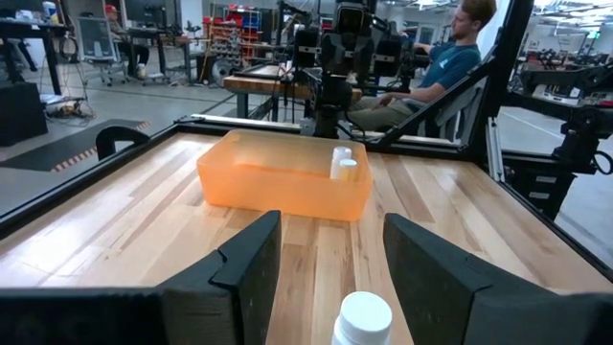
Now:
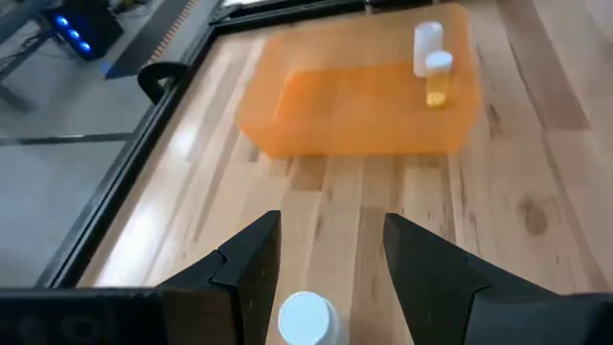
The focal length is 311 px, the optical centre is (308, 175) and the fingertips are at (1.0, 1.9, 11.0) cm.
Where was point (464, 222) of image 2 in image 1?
[359, 259]
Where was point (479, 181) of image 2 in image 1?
[370, 238]
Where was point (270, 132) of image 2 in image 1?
[224, 176]
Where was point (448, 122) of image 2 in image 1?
[354, 194]
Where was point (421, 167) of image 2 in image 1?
[331, 226]
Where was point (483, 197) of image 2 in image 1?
[373, 247]
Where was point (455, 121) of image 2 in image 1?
[358, 194]
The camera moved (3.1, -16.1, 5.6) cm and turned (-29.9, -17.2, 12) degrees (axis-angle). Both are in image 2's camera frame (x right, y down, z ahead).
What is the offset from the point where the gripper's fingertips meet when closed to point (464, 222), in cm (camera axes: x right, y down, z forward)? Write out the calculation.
Match in image 1: (359, 259)
Lens distortion: small
Corrected for the turn = (359, 259) rotated by (29.9, 17.2, -12) degrees = (466, 68)
Disparity in y = 68 − 222 = -154 px
Pixels from centre = 68 − 175 = -107 px
Depth = (focal length × move down − pixels from centre × move ahead) ÷ disparity = (311 × (-16.1) − (-107) × 5.6) ÷ (-154) = (-5007.1 − (-599.2)) ÷ (-154) = -4407.9 ÷ (-154) = 28.6 cm
Right of the camera = (x − centre x) × depth ÷ focal length = (464 − 308) × 28.6 ÷ 311 = 14.3 cm
Down from the camera = (y − centre y) × depth ÷ focal length = (222 − 175) × 28.6 ÷ 311 = 4.3 cm
Offset = (right, down, depth) − fingertips = (14.3, 4.3, 28.6) − (1.0, 1.9, 11.0) = (13.3, 2.4, 17.6) cm
Is that point where the fingertips would close? no
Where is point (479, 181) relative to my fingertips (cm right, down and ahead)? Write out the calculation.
Match in image 1: (370, 238)
Lens distortion: small
Corrected for the turn = (370, 238) rotated by (29.9, 17.2, -12) degrees = (479, 40)
Disparity in y = 40 − 181 = -141 px
Pixels from centre = 40 − 175 = -135 px
Depth = (focal length × move down − pixels from centre × move ahead) ÷ disparity = (311 × (-16.1) − (-135) × 5.6) ÷ (-141) = (-5007.1 − (-756)) ÷ (-141) = -4251.1 ÷ (-141) = 30.1 cm
Right of the camera = (x − centre x) × depth ÷ focal length = (479 − 308) × 30.1 ÷ 311 = 16.6 cm
Down from the camera = (y − centre y) × depth ÷ focal length = (181 − 175) × 30.1 ÷ 311 = 0.6 cm
Offset = (right, down, depth) − fingertips = (16.6, 0.6, 30.1) − (1.0, 1.9, 11.0) = (15.6, -1.3, 19.1) cm
Is that point where the fingertips would close? no
